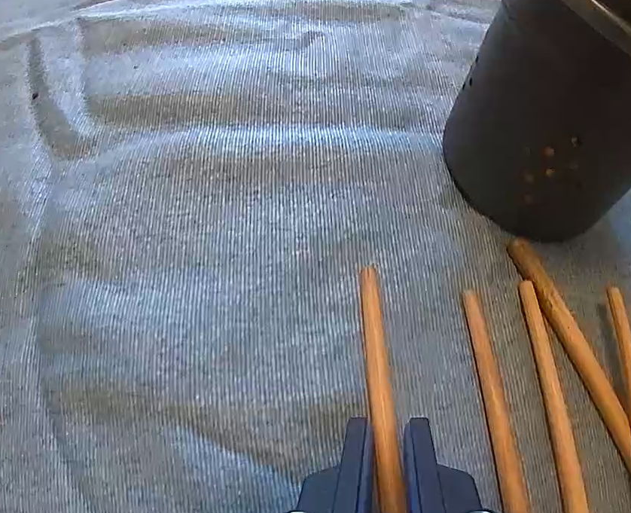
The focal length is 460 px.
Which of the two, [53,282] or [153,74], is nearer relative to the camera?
[53,282]

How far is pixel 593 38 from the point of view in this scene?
9.1cm

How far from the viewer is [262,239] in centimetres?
15.2

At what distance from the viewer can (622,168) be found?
12.1cm

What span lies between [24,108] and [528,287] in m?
0.230

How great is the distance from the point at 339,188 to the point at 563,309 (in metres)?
0.089

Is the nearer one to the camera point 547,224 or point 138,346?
point 138,346

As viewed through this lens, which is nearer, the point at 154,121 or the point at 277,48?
the point at 154,121

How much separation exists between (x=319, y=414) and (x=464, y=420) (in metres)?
0.043

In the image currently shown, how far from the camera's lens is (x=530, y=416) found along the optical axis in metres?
0.127

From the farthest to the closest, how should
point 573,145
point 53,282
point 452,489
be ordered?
point 53,282, point 573,145, point 452,489

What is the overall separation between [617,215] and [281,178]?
0.470ft

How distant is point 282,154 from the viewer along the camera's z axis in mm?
170

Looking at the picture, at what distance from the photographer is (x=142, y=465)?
11.5 cm

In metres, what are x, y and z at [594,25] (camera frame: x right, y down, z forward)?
(0.064, -0.060, 0.088)

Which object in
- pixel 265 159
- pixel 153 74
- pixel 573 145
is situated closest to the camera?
pixel 573 145

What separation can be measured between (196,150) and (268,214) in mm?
41

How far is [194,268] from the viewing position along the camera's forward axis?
14.7 cm

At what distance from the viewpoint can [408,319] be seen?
0.141m

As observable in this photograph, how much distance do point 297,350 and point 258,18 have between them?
17.3cm

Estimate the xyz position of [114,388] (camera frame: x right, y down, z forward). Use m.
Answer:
(-0.061, 0.037, 0.125)

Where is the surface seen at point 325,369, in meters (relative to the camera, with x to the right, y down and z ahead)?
(0.003, 0.033, 0.132)

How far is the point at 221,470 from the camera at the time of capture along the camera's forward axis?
0.116m
